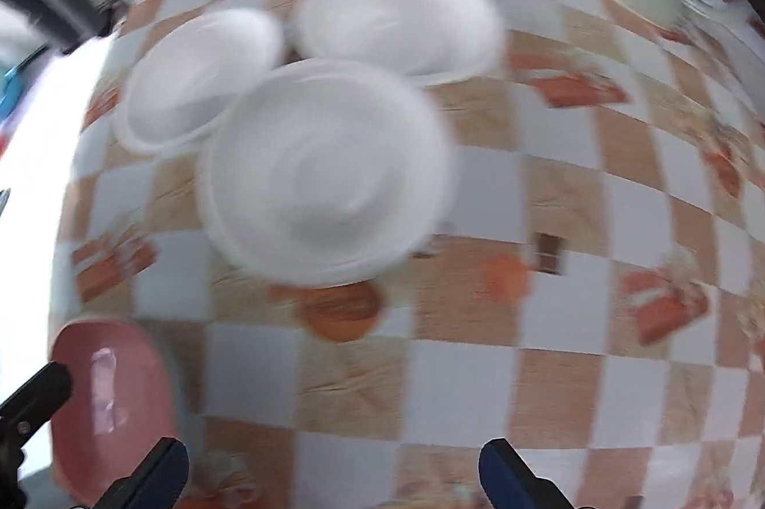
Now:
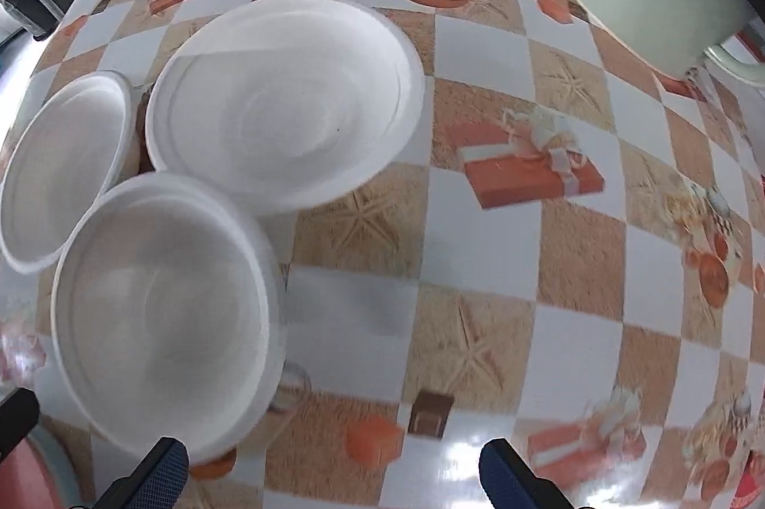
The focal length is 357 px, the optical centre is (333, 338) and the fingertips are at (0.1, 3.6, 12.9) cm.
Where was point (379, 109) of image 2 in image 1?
[465, 40]
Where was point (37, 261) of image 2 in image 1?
[174, 139]
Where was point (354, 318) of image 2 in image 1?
[474, 178]
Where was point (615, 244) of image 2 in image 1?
[649, 139]
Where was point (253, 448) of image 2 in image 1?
[395, 298]
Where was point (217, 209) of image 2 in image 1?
[379, 80]
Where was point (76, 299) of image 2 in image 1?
[233, 154]
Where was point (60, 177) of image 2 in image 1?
[190, 84]
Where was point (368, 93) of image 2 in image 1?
[457, 28]
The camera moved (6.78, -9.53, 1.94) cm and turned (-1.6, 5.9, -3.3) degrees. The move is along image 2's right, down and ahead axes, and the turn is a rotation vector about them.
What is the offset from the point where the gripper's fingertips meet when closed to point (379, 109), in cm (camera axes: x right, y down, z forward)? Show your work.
Same point in image 1: (465, 40)
Lens distortion: too large to triangulate
Estimated depth ~ 16.6 cm
Right of the camera ~ 2.5 cm
Down from the camera ~ -12.7 cm
From the fingertips = (right, down, depth) - fingertips = (2.5, -12.7, 16.6) - (0.1, 3.6, 12.9) = (2.4, -16.3, 3.7) cm
Would closing now pinch that exact spot? no
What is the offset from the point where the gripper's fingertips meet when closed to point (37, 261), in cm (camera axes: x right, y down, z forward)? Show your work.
Same point in image 1: (174, 139)
Lens distortion: too large to triangulate
Estimated depth ~ 16.2 cm
Right of the camera ~ -18.6 cm
Down from the camera ~ -4.9 cm
From the fingertips = (right, down, depth) - fingertips = (-18.6, -4.9, 16.2) - (0.1, 3.6, 12.9) = (-18.7, -8.5, 3.3) cm
Would closing now pinch that exact spot? no
